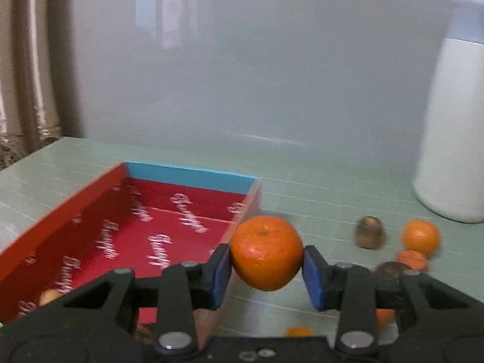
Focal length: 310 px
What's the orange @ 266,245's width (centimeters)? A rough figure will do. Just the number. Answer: 3
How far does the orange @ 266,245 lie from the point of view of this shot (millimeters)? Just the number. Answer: 121
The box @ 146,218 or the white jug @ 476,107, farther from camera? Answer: box
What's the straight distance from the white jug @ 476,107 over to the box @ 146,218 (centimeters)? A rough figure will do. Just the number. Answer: 39
